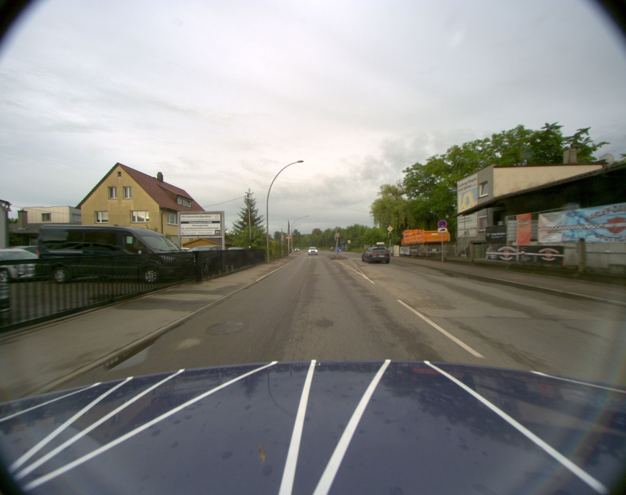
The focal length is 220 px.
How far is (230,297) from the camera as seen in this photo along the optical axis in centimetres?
767

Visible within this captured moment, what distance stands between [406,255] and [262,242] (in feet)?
62.6

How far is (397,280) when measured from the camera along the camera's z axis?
10.7 metres

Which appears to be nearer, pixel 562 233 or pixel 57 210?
pixel 562 233

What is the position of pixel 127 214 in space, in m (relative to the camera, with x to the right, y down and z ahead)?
(-21.26, -4.06, 25.06)

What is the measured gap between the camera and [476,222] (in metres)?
21.3

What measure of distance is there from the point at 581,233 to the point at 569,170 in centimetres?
1553

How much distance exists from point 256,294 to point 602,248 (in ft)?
43.4

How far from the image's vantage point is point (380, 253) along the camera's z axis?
17.6 metres

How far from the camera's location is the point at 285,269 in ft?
55.8

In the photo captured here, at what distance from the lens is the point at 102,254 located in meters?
8.95

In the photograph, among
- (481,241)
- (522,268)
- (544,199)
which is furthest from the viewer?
(481,241)

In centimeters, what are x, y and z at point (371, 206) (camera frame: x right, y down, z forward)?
(948, -730, 3655)

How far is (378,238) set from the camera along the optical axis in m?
57.8

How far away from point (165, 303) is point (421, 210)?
33.6 m

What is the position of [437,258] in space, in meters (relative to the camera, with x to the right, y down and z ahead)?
(12.08, 0.85, 21.62)

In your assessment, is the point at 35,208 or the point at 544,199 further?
the point at 35,208

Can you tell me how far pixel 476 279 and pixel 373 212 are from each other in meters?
27.9

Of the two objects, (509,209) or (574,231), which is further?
(509,209)

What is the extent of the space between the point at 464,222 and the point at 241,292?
79.0 feet

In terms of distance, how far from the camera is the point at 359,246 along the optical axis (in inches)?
2528

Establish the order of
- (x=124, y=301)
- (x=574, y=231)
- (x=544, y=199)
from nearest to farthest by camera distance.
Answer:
(x=124, y=301)
(x=574, y=231)
(x=544, y=199)

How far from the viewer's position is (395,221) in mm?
32804
